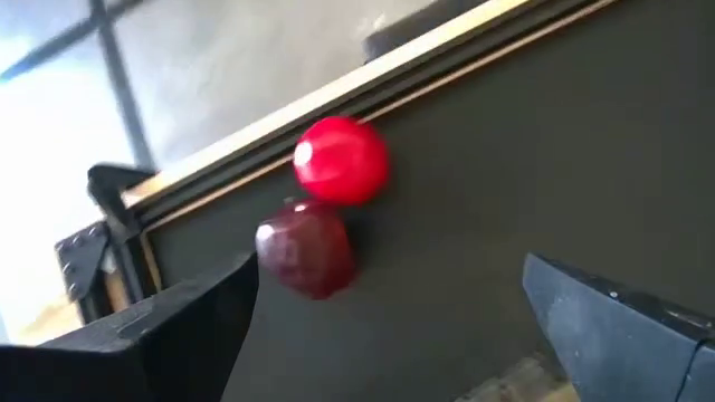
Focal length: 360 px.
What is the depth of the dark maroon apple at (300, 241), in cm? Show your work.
Physical size ≈ 7.3 cm
Edge pixels: (290, 205), (316, 298)
Size in the image = √((316 - 290)² + (298 - 205)²) = 97 px
Distance = focal length × physical size / size in the image = 360 × 7.3 / 97 = 27.1 cm
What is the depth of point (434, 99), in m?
0.30
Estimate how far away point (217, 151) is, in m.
0.32
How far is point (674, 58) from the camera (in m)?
0.26
